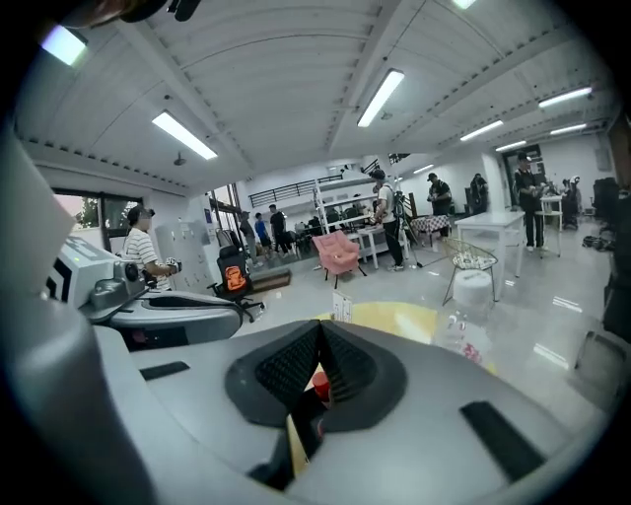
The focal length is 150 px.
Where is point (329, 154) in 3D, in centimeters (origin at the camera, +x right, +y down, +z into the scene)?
(29.1, -244.5, 348.3)

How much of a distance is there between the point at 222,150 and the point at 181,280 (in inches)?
104.24

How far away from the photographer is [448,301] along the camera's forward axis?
1296 millimetres

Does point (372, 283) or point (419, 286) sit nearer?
point (419, 286)

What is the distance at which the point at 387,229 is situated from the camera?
2228 millimetres

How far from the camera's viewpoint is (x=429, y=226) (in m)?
2.930

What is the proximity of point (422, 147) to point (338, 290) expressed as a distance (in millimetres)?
4842

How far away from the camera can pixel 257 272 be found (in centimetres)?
374.8

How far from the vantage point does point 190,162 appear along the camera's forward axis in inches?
87.93

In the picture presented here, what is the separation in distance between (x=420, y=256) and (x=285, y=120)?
11.796 feet

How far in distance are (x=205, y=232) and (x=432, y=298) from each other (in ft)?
16.273

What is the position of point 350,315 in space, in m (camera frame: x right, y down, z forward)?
(0.090, 0.188, 0.395)

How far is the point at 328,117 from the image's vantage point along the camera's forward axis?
7.243 feet

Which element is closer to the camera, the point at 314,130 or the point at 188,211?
the point at 314,130

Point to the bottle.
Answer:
(462, 341)

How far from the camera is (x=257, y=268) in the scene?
4070mm

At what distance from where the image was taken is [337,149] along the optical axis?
3465 millimetres
